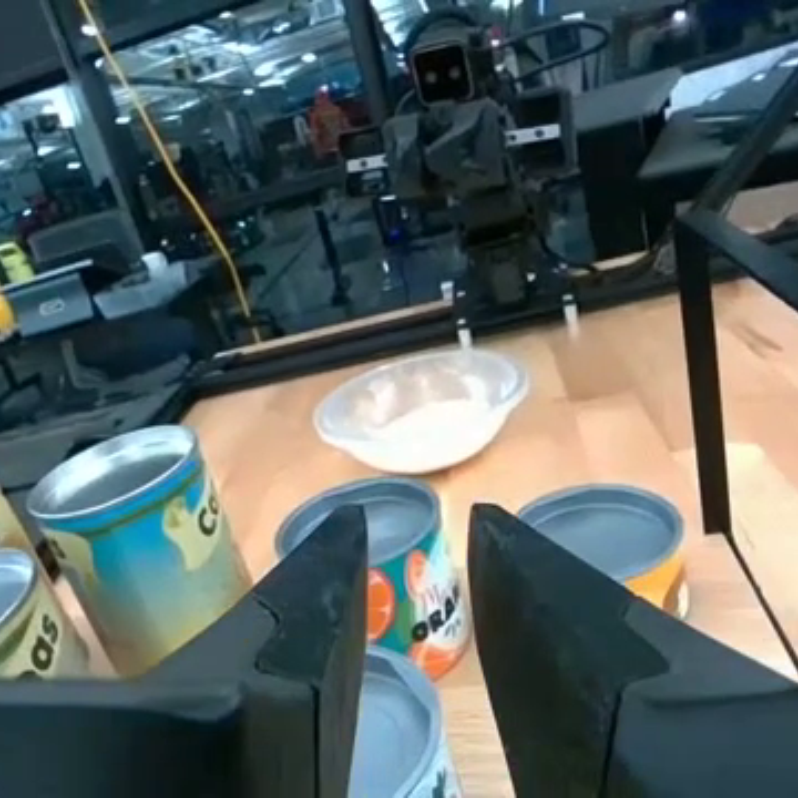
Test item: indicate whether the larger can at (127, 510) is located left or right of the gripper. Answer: Left.
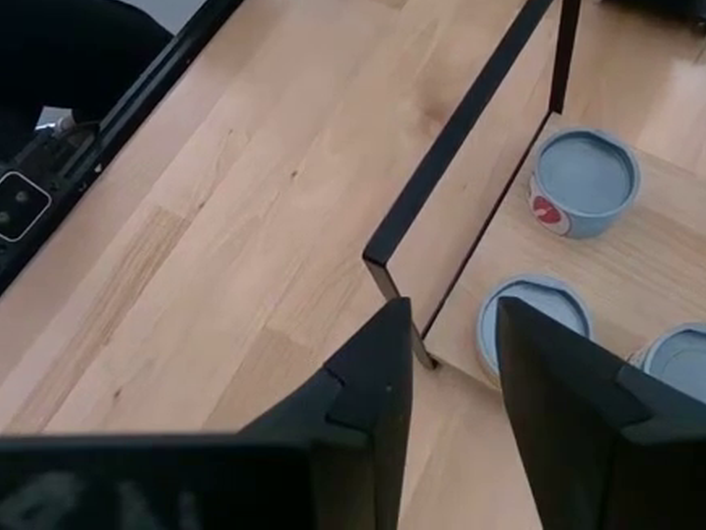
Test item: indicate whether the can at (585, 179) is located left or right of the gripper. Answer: Right.
